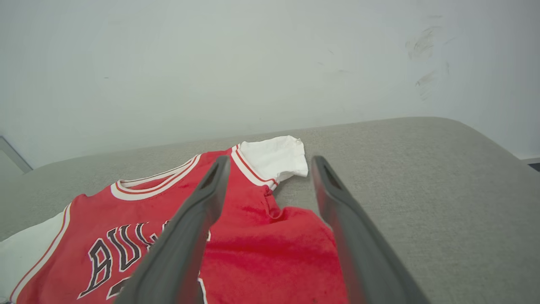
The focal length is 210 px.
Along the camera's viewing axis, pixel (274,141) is 15 in out.
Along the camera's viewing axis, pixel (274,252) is 8 in out.
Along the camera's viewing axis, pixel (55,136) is 27 in out.
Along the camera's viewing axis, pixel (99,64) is 22 in out.
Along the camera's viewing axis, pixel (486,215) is 8 in out.
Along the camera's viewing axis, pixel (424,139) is 13 in out.
